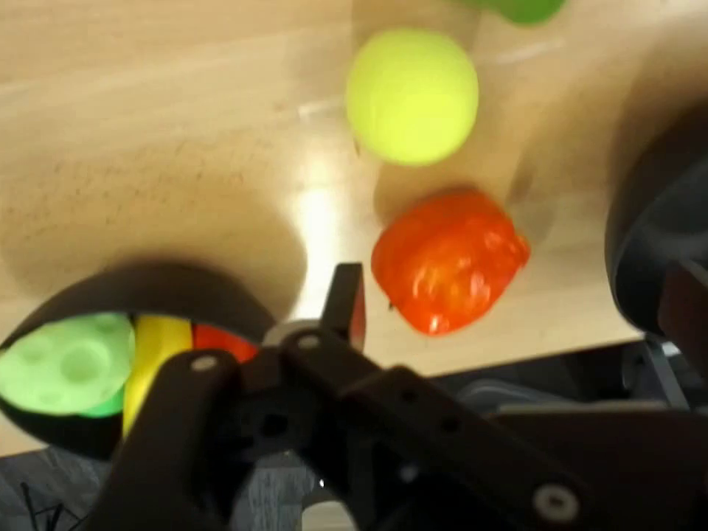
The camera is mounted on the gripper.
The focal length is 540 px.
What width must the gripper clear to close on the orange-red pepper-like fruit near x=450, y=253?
7.8cm
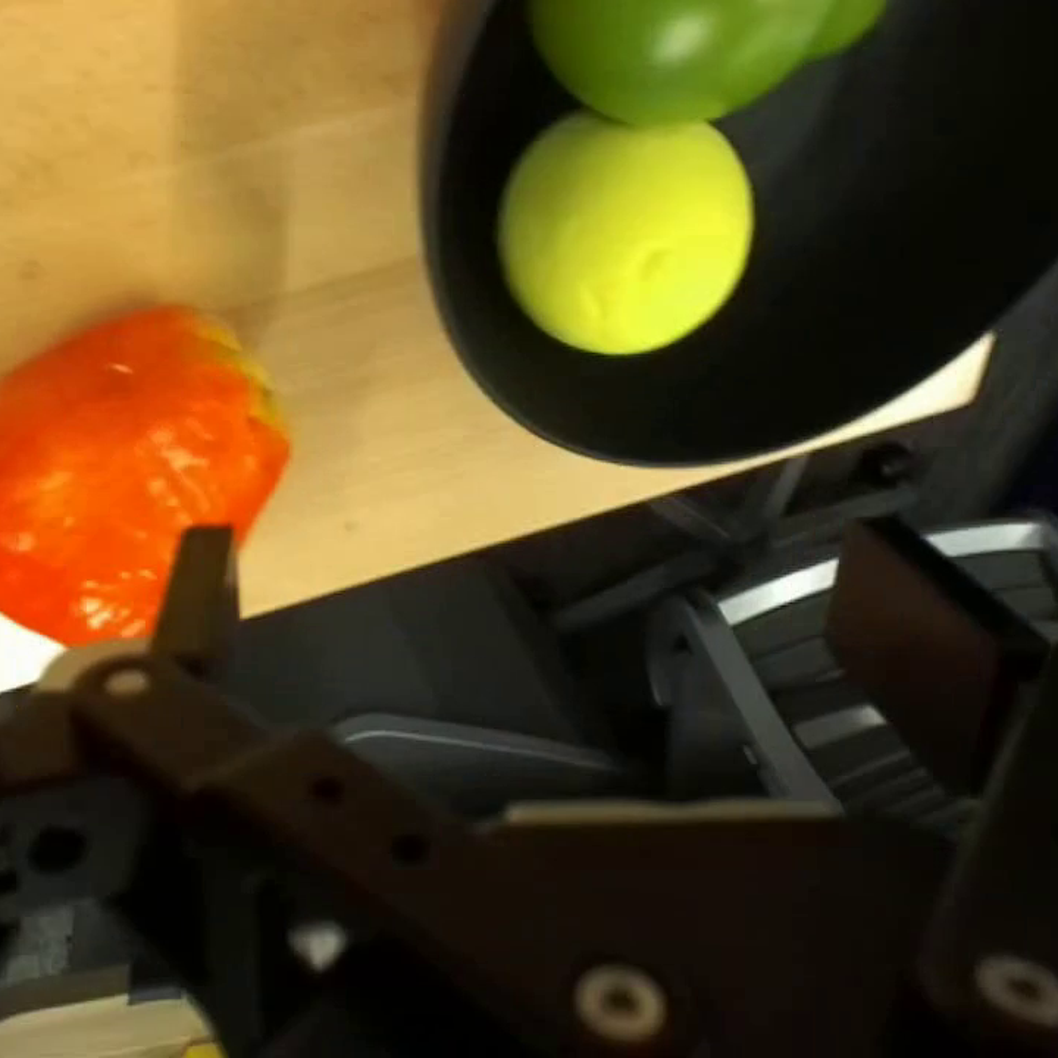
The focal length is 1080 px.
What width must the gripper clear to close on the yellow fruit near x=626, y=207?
5.7cm
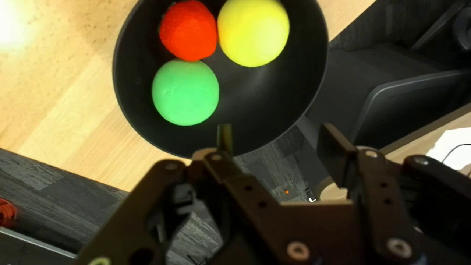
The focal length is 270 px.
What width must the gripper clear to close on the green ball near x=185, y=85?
5.5cm
